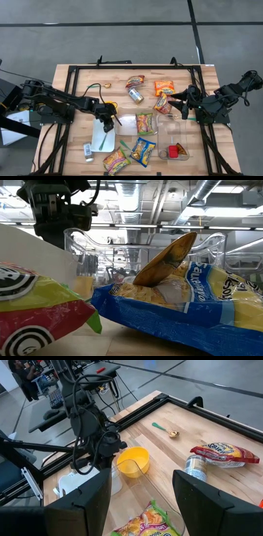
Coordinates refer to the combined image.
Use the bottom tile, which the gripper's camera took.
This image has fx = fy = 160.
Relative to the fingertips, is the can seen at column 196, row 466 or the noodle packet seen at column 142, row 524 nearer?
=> the noodle packet
